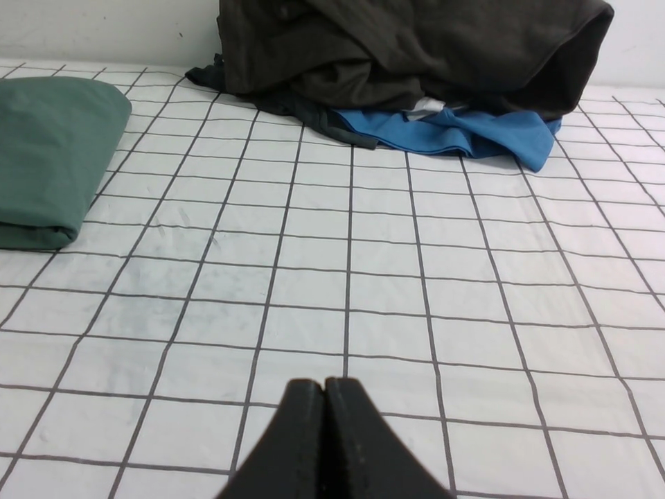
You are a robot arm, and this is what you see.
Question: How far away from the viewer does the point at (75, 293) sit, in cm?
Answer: 37.6cm or so.

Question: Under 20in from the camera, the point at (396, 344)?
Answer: Yes

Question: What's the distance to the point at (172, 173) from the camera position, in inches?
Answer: 20.3in from the camera.

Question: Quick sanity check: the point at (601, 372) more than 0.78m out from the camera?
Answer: No

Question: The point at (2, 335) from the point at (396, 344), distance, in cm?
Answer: Best guess: 21.8cm.

